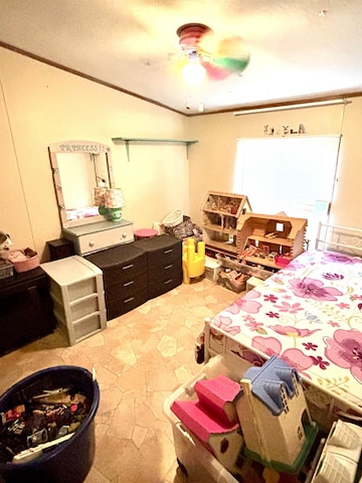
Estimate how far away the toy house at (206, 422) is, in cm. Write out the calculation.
Edge pixels: (172, 402), (236, 464)
Real span ≈ 36.9 cm
Apparent span = √((236 - 172)² + (464 - 402)²) = 89 px
Focal length ≈ 240 px
Distance = focal length × real span / apparent span = 240 × 36.9 / 89 = 99.5 cm
